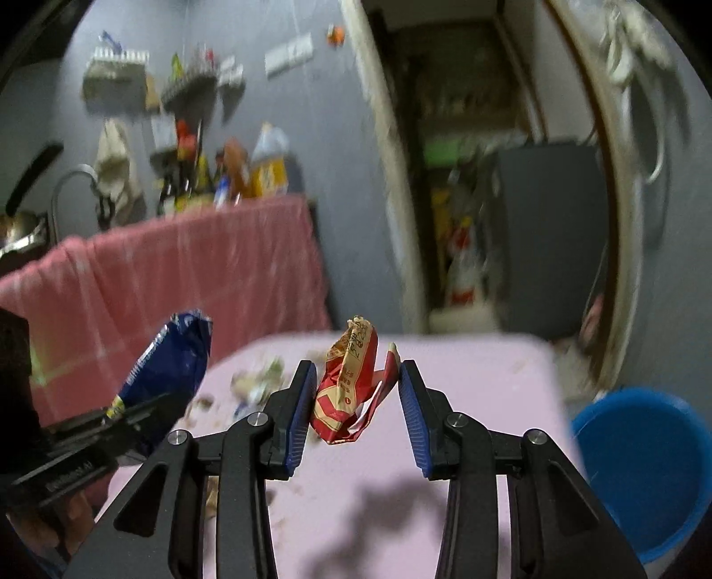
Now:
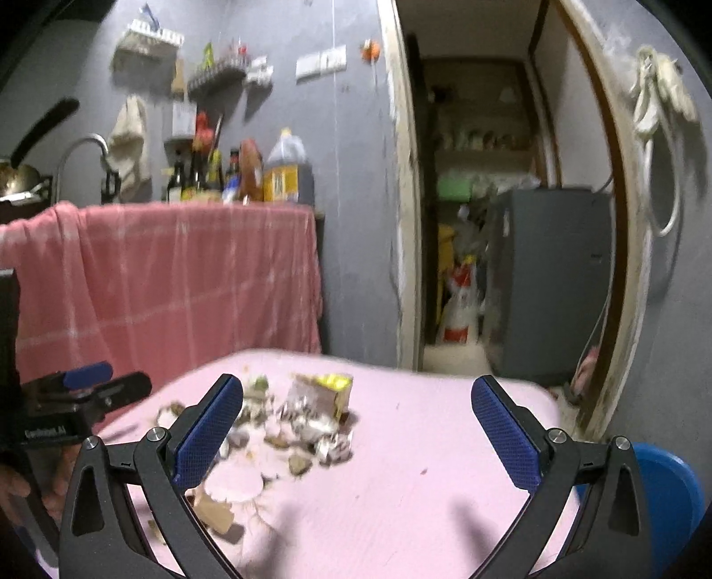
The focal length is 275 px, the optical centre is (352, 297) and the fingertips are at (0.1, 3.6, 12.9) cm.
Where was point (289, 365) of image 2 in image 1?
[300, 346]
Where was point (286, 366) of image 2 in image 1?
[298, 347]
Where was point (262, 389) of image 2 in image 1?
[279, 370]
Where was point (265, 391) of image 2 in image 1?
[281, 372]
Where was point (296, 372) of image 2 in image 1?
[310, 348]
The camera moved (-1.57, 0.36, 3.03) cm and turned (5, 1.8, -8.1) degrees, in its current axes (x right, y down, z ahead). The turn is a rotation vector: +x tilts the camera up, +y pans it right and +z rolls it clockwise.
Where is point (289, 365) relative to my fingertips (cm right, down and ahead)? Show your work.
Same point in image 1: (300, 346)
Lens distortion: small
With the camera's turn undone = (300, 346) rotated by (-5, -1.8, 8.1) degrees = (282, 363)
Parallax in x = 282 − 289 = -7 px, too small to triangulate
Estimated depth ≈ 36.1 cm
Right of the camera ≈ -8.7 cm
Down from the camera ≈ 9.4 cm
Offset = (right, down, depth) − fingertips = (-8.7, 9.4, 36.1) − (0.1, 3.6, 12.9) = (-8.8, 5.8, 23.2) cm
Between the fingers? no
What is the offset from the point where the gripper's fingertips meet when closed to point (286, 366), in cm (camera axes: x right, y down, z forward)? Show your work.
Same point in image 1: (298, 347)
Lens distortion: small
With the camera's turn undone = (298, 347) rotated by (-5, -1.8, 8.1) degrees = (279, 364)
Parallax in x = 279 − 286 = -7 px, too small to triangulate
Estimated depth ≈ 35.8 cm
Right of the camera ≈ -9.0 cm
Down from the camera ≈ 9.5 cm
Offset = (right, down, depth) − fingertips = (-9.0, 9.5, 35.8) − (0.1, 3.6, 12.9) = (-9.1, 5.9, 22.9) cm
Between the fingers? no
